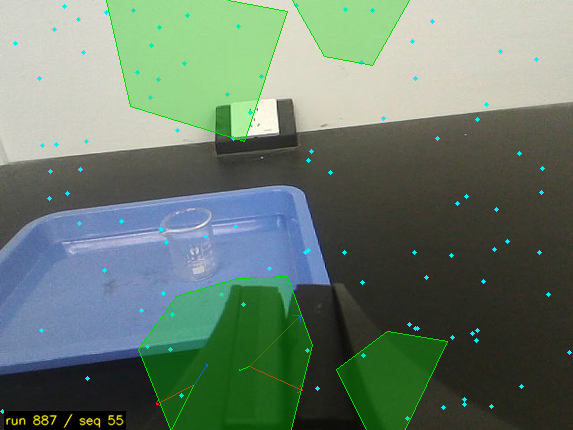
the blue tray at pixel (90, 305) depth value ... 42 cm.
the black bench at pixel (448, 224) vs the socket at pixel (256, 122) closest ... The black bench.
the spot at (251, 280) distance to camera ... 43 cm.
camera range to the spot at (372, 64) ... 82 cm.
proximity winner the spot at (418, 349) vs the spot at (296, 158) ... The spot at (418, 349).
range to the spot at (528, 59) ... 83 cm.
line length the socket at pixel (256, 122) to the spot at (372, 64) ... 24 cm.
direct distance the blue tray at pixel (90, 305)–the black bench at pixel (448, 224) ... 38 cm.
